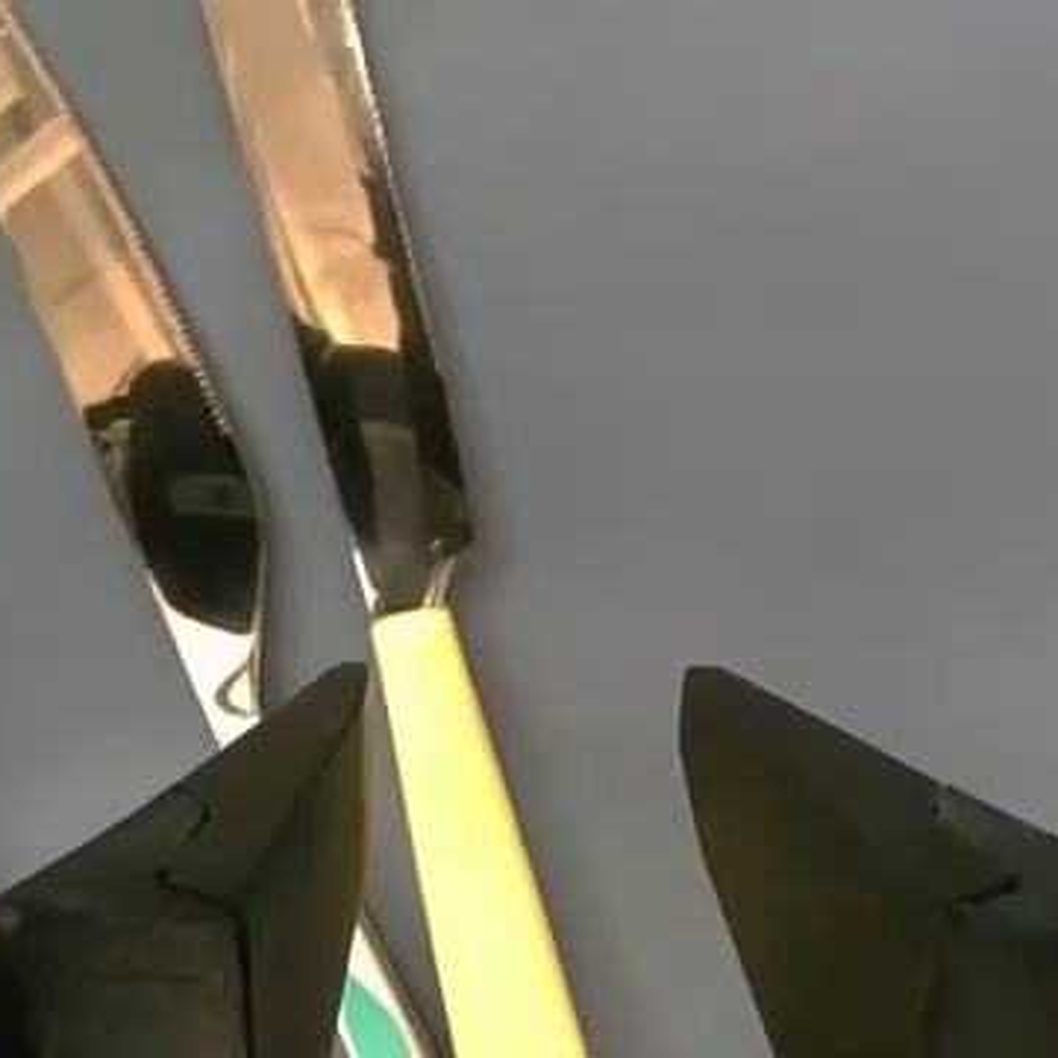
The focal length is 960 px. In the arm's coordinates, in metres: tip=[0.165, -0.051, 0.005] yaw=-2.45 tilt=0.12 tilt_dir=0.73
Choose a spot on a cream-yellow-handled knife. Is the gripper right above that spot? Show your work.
Cream-yellow-handled knife: pixel (374, 559)
Going straight down, the gripper lands at: (536, 641)
Gap right in the picture ≈ -0.019 m
Gap up in the picture ≈ 0.013 m
Picture right, in the arm's axes = (cos(yaw), sin(yaw)) = (cos(-2.45), sin(-2.45)) = (-0.770, -0.638)
Picture up, in the arm's axes = (-sin(yaw), cos(yaw)) = (0.638, -0.770)
Move = gap right * picture right + gap up * picture up = -0.019 * (-0.770, -0.638) + 0.013 * (0.638, -0.770) = (0.023, 0.002) m
Goal = tip + move = (0.165, -0.051) + (0.023, 0.002) = (0.188, -0.049) m
Length of the move = sqrt(0.023^2 + 0.002^2) = 0.023 m
Lined up (within 0.02 m)? 0.023 >= 0.02, so no
